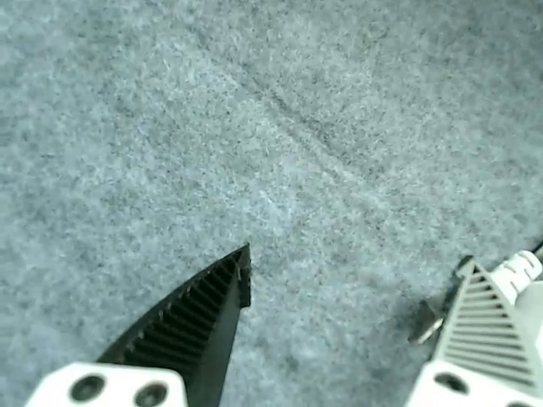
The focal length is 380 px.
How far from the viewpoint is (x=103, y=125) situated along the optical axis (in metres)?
0.122

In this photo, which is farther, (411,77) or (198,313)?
(411,77)

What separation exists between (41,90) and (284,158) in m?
0.080

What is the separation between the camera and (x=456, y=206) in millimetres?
129

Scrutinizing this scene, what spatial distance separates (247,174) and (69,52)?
7.0cm

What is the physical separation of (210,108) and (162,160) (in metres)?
0.024

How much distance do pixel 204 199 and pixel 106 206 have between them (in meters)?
0.030

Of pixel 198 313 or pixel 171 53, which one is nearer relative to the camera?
pixel 198 313

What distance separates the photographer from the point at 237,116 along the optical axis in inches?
5.07

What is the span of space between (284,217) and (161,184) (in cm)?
4.0

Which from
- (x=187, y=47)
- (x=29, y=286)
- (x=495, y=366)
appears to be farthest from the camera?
(x=187, y=47)

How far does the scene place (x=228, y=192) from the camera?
0.121 metres

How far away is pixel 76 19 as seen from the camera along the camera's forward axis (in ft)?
0.415

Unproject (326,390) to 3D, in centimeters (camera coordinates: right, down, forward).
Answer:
(1.6, 5.5, 11.3)

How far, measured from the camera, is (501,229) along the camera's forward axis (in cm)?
13.1

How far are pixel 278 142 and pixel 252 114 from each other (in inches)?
0.52

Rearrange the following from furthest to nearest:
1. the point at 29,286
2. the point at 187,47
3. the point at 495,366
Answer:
the point at 187,47
the point at 29,286
the point at 495,366

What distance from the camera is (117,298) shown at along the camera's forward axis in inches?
4.35

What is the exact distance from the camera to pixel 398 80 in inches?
5.31

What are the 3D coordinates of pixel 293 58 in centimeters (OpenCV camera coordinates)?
(0.8, -5.1, 13.6)

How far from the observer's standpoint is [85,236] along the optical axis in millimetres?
115

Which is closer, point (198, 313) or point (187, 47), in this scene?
point (198, 313)

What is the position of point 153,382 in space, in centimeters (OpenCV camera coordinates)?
(-2.2, 3.3, 7.1)
